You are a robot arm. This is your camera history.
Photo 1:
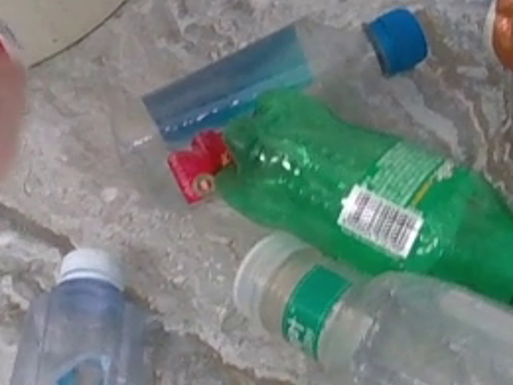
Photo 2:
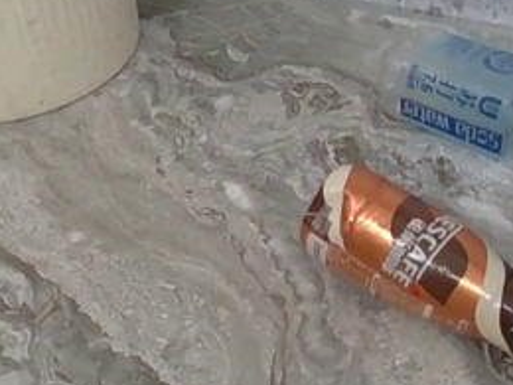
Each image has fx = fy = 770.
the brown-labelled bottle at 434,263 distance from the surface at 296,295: 3.6 inches
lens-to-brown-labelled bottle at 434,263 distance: 15.9 inches
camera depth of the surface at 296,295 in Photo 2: 18.1 inches
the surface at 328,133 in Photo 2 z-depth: 22.5 inches
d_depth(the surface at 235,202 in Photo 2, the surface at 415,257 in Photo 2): 4.7 inches
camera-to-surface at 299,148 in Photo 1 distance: 13.2 inches
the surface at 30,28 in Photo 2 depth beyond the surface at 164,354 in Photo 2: 5.4 inches
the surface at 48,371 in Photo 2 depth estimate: 17.0 inches
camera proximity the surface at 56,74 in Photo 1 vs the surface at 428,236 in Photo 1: The surface at 428,236 in Photo 1
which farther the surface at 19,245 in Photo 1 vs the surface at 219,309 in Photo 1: The surface at 19,245 in Photo 1
